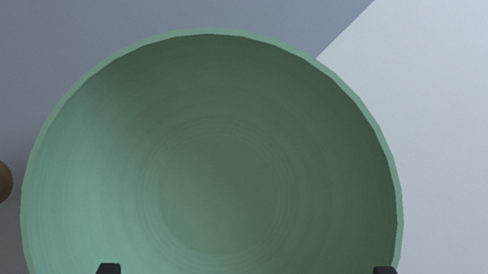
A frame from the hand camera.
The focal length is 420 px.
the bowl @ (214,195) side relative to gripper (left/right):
left
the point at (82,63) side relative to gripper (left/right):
left
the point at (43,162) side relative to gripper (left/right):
left
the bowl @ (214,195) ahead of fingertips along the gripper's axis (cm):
9
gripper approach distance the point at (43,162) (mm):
45
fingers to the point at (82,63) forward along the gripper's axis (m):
0.11
